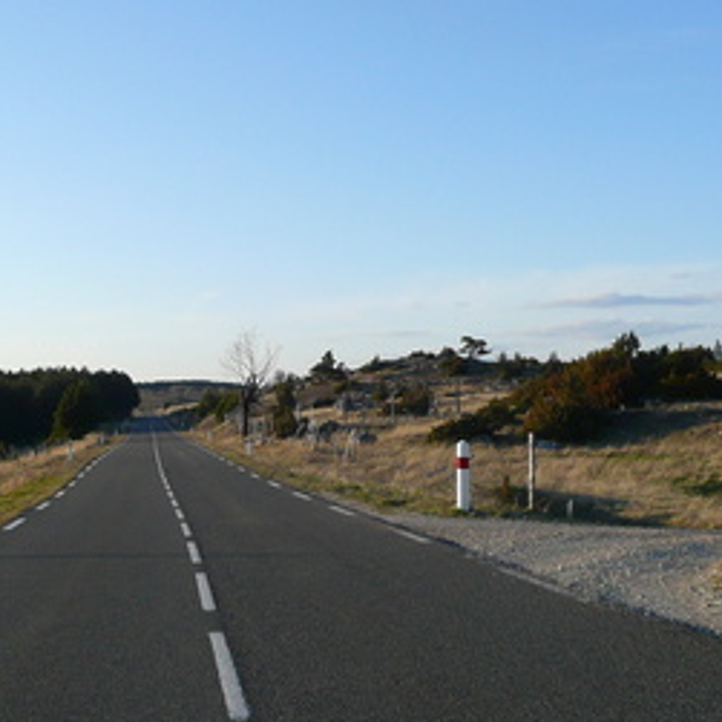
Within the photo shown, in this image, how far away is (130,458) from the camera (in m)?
50.5

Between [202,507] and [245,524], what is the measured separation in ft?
14.0

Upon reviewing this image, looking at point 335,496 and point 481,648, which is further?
point 335,496

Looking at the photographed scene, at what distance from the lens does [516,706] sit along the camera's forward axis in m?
6.10

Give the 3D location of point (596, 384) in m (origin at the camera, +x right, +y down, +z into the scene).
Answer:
(8.68, 0.85, 44.06)

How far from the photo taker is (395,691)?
21.4 feet

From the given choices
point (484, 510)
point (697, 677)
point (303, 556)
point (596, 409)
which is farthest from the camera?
point (596, 409)

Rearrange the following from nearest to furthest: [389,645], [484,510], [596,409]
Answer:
[389,645], [484,510], [596,409]

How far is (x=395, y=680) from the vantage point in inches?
269

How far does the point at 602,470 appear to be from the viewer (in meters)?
28.6

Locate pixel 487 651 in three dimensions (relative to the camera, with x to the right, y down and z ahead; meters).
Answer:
(0.80, 1.86, 7.63)

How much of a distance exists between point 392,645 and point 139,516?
1334cm

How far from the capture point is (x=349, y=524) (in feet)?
57.3

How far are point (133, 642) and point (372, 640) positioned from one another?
1703mm

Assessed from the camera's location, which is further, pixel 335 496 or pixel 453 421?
pixel 453 421

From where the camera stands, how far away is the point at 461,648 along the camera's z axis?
25.5 feet

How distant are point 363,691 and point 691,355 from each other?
48.0m

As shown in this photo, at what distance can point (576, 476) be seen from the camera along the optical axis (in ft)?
90.3

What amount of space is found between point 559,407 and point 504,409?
5.17 m

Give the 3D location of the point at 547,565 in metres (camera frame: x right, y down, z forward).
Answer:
(1.91, 2.09, 12.25)

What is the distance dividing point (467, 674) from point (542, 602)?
291cm

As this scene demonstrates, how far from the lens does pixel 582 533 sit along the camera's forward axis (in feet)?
50.4

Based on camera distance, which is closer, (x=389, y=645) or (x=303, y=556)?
(x=389, y=645)
